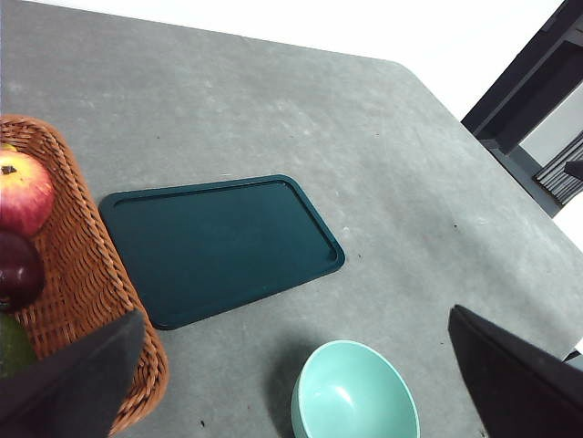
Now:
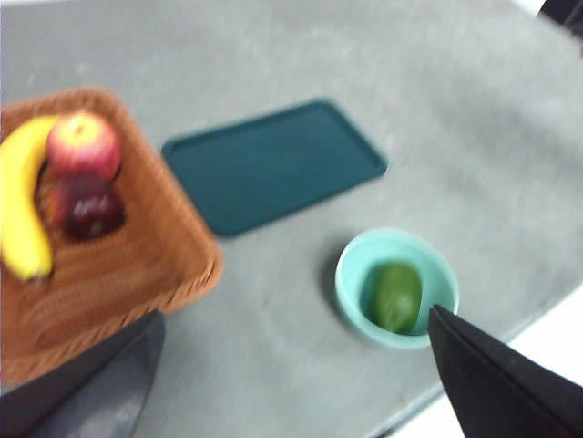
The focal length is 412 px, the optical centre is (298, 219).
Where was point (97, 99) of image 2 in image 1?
[34, 132]
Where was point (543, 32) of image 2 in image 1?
[474, 147]
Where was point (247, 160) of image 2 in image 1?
[200, 232]
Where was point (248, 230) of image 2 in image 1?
[192, 321]
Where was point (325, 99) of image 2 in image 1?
[287, 176]
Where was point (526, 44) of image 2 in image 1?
[460, 157]
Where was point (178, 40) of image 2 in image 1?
[135, 80]
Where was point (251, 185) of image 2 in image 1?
[202, 264]
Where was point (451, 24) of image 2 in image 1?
[400, 125]
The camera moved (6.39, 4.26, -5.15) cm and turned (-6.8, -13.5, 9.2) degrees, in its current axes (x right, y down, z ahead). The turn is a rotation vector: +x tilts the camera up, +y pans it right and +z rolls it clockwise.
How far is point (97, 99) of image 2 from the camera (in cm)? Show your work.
Same point in image 1: (34, 132)
Lens distortion: small
With the camera's turn undone = (34, 132) rotated by (6.8, 13.5, -9.2) degrees = (137, 125)
Parallax in x = 137 - 97 = 40 px
Pixels from centre = 137 - 298 = -161 px
Depth = (focal length * move right - pixels from centre * move ahead) / parallax = (412 * 6.39 - (-161) * (-5.15)) / 40 = (2632.68 - 829.15) / 40 = 1803.53 / 40 = 45.1 cm
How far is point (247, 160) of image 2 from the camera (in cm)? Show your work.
Same point in image 1: (200, 232)
Lens distortion: small
With the camera's turn undone = (200, 232) rotated by (6.8, 13.5, -9.2) degrees = (298, 191)
Parallax in x = 298 - 247 = 51 px
Pixels from centre = 298 - 298 = 0 px
Depth = (focal length * move right - pixels from centre * move ahead) / parallax = (412 * 6.39 - 0 * (-5.15)) / 51 = (2632.68 - 0) / 51 = 2632.68 / 51 = 51.6 cm
